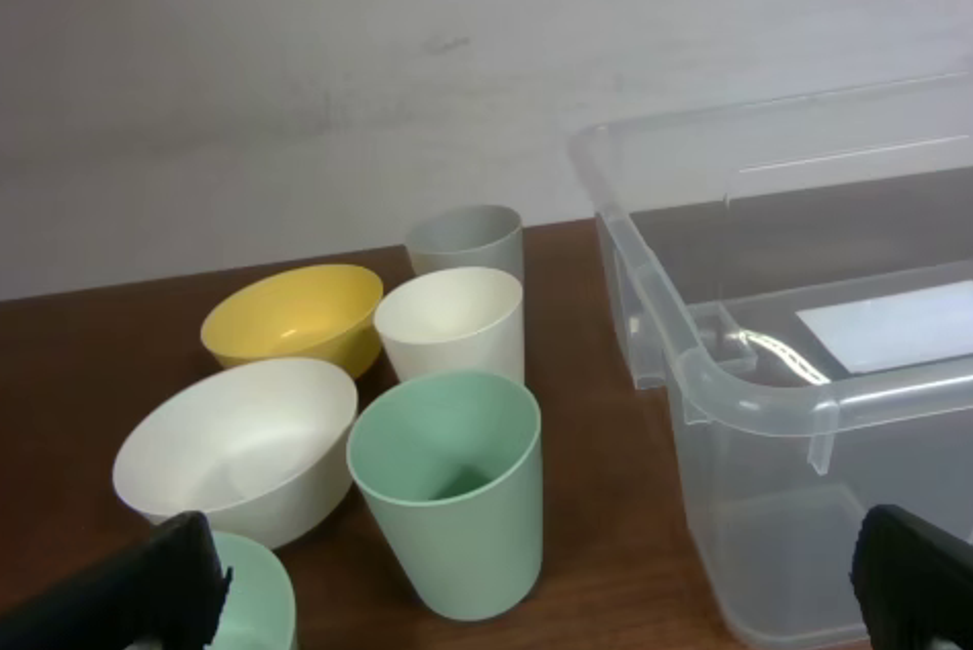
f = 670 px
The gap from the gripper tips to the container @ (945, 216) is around forty-five centimetres.
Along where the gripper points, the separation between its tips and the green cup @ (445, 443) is seventeen centimetres.
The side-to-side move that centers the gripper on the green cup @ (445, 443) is four centimetres to the left.
